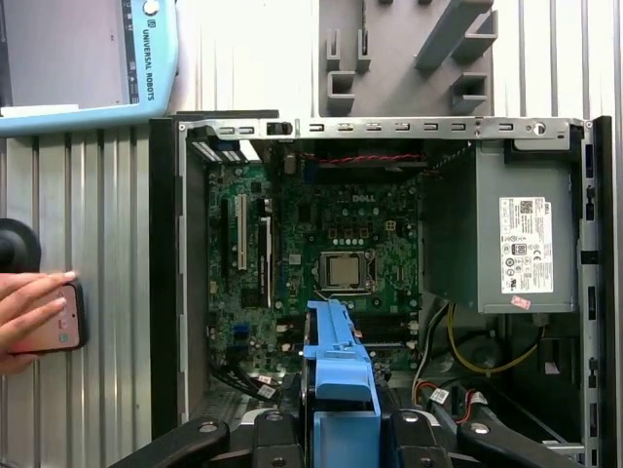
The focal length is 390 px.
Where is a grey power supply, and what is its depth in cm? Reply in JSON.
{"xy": [487, 235], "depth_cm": 30.9}
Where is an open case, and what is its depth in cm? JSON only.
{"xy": [166, 293], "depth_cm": 29.2}
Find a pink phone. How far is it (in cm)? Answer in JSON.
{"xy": [68, 331], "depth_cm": 44.9}
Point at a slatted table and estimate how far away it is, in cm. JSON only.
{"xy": [108, 245], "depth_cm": 46.3}
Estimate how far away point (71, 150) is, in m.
0.46
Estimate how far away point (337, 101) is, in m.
0.43
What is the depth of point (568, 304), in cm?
30.8
